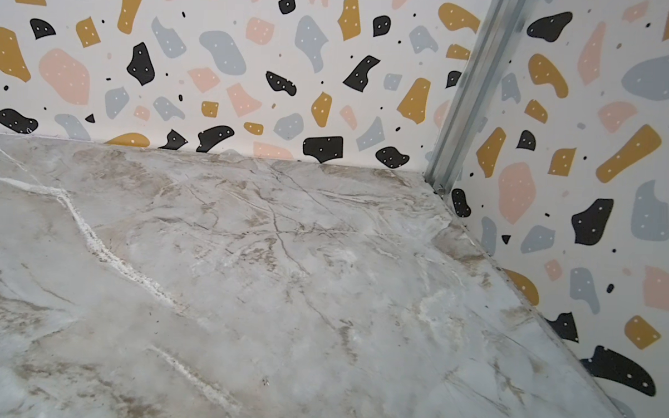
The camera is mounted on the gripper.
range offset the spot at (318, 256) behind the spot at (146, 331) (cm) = 11.2
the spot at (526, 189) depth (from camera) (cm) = 46.2
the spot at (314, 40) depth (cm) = 46.3
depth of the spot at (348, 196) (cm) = 43.8
